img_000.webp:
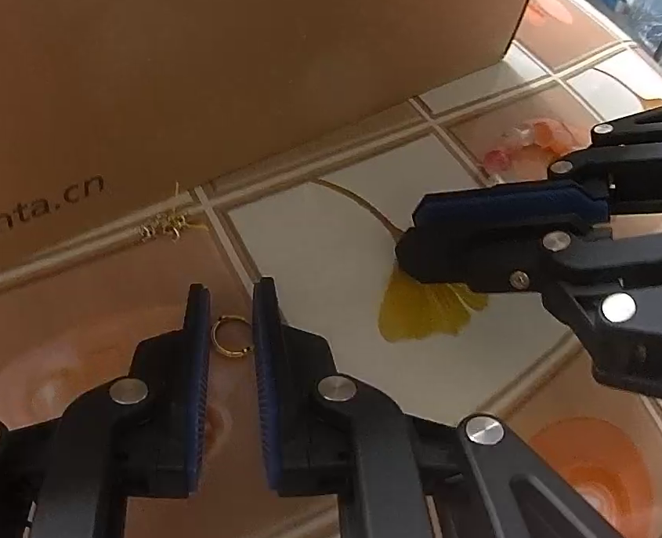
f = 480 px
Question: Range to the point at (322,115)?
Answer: 0.160 m

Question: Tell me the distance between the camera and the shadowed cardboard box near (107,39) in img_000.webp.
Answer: 0.085 m

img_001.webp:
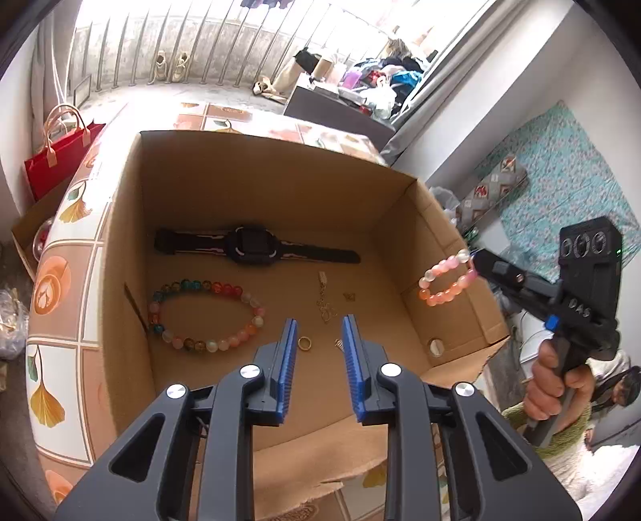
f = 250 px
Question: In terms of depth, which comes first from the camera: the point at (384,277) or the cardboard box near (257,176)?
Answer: The cardboard box near (257,176)

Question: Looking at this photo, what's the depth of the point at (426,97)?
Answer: 1.149 m

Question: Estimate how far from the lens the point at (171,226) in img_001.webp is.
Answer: 0.203 m

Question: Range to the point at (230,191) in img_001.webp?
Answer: 0.199 m

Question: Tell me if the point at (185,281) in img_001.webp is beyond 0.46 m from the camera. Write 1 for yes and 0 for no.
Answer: 0

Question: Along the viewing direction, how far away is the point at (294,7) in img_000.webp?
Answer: 0.111 m

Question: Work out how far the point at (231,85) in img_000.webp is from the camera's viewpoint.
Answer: 0.121 m

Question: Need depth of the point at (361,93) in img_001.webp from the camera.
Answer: 1.105 m

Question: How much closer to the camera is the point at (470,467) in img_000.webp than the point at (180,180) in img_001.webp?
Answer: 0.096 m

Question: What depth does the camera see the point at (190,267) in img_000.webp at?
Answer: 0.137 m

